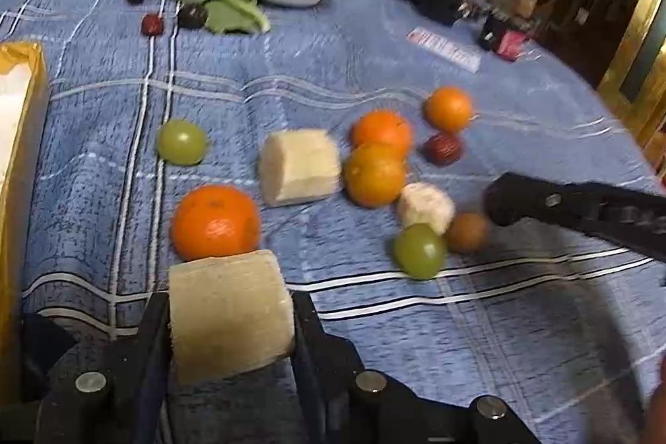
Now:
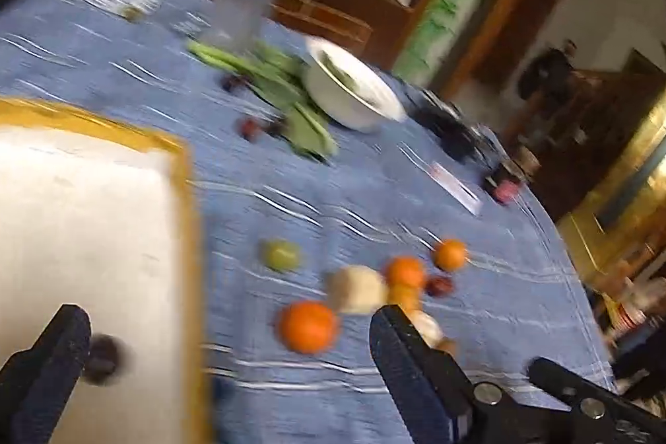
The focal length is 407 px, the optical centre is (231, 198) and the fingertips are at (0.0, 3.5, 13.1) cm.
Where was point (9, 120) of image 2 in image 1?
out of view
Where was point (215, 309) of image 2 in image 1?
[69, 225]
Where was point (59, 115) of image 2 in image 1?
out of view
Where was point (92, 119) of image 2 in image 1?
out of view
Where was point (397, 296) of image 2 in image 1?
[366, 161]
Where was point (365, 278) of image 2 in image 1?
[293, 137]
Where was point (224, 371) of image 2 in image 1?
[64, 310]
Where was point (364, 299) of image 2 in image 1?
[297, 168]
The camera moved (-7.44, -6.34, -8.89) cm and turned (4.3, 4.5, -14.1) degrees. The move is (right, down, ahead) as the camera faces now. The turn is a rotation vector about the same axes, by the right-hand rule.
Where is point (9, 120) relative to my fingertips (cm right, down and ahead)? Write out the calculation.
Same point in image 1: out of view, so can't triangulate
Depth ≈ 26.7 cm
Right of the camera ≈ -16.5 cm
Down from the camera ≈ -5.8 cm
From the fingertips = (right, down, depth) - fingertips = (-16.5, -5.8, 26.7) - (0.0, 3.5, 13.1) = (-16.5, -9.3, 13.6) cm
Between the fingers? no
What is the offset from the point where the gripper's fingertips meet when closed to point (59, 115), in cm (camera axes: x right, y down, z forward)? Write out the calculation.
Same point in image 1: out of view, so can't triangulate
Depth ≈ 27.9 cm
Right of the camera ≈ -12.7 cm
Down from the camera ≈ -6.1 cm
From the fingertips = (right, down, depth) - fingertips = (-12.7, -6.1, 27.9) - (0.0, 3.5, 13.1) = (-12.7, -9.6, 14.8) cm
Between the fingers? no
